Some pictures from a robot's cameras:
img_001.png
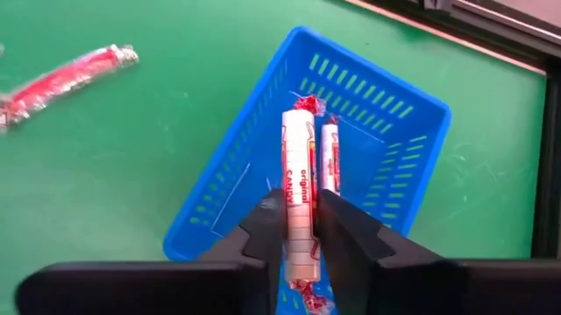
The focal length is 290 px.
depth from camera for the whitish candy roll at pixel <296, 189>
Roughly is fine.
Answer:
10 centimeters
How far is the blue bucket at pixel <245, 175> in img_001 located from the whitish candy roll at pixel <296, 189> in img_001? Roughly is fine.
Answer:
12 centimeters
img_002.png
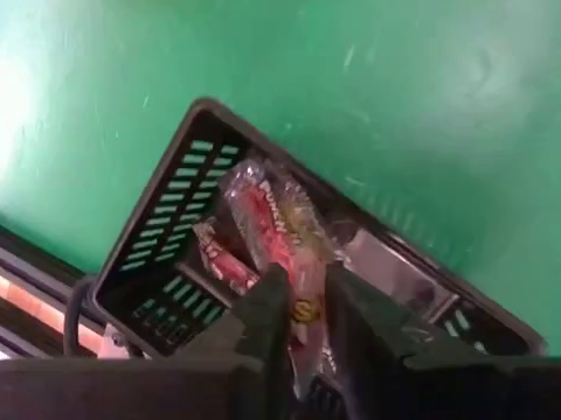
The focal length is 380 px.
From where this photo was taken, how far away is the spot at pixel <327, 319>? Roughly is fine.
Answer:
10 centimeters
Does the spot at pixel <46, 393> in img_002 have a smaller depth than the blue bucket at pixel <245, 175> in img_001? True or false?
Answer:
true
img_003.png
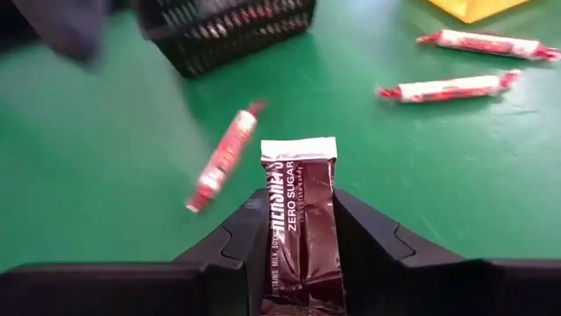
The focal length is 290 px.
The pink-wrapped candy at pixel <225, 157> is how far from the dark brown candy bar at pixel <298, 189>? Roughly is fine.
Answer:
10 centimeters
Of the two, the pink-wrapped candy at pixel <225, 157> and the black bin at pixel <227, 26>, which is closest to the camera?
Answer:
the pink-wrapped candy
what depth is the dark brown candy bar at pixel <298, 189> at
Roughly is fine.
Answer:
10 centimeters
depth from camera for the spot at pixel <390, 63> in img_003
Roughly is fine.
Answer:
23 centimeters
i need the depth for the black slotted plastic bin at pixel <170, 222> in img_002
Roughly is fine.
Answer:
17 centimeters
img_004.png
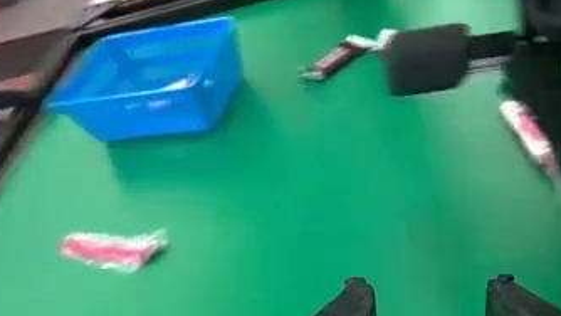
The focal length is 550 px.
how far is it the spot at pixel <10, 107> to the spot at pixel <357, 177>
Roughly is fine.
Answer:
43 centimeters
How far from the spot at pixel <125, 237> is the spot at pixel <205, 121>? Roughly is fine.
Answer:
12 centimeters
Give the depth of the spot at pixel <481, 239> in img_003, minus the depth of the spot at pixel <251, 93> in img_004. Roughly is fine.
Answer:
-39 centimeters
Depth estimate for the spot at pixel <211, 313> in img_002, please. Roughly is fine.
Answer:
20 centimeters
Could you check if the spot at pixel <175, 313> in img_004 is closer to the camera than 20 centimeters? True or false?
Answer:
false
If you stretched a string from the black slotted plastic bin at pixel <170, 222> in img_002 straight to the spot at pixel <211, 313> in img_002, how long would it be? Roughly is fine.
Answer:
6 centimeters
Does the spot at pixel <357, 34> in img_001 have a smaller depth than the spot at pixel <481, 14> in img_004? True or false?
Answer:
true
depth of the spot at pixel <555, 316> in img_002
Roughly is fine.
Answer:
17 centimeters
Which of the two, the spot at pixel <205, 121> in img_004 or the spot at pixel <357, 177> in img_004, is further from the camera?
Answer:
the spot at pixel <205, 121> in img_004
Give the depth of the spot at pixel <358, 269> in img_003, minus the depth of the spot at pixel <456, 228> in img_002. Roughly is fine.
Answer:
-9 centimeters
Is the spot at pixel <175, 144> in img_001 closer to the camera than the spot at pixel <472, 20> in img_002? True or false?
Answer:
false
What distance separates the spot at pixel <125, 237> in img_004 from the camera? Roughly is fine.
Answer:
44 centimeters
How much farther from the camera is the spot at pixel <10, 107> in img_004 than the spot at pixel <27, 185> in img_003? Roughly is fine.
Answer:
44 centimeters
